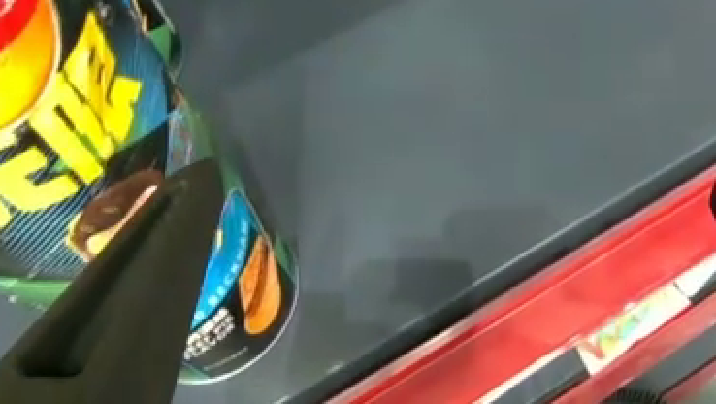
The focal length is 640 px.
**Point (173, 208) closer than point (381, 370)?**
yes

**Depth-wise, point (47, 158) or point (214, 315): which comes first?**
point (47, 158)

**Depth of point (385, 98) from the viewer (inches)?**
10.6

